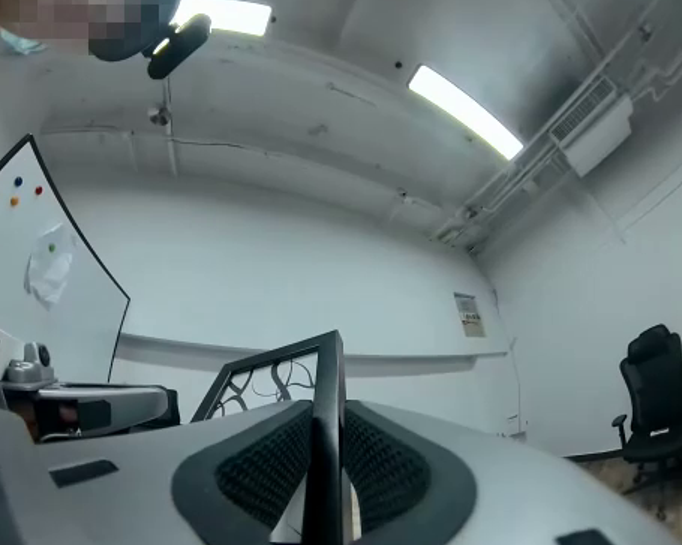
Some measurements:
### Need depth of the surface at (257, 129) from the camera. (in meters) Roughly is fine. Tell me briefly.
The surface at (257, 129) sits 1.8 m from the camera.

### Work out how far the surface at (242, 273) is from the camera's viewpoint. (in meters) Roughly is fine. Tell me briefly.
The camera depth at the surface at (242, 273) is 1.6 m.

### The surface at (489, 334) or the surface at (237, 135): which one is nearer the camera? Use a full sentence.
Between the surface at (489, 334) and the surface at (237, 135), the one more in the foreground is the surface at (237, 135).

